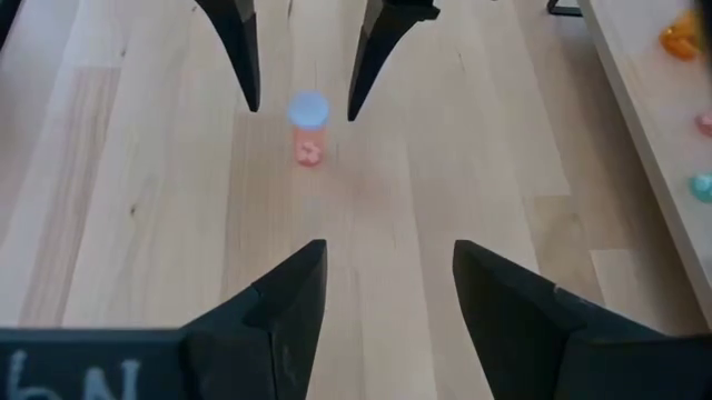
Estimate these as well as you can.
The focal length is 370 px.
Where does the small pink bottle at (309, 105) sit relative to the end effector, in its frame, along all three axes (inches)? left 1.6, up 1.2, forward 5.7
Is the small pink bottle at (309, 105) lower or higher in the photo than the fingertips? higher
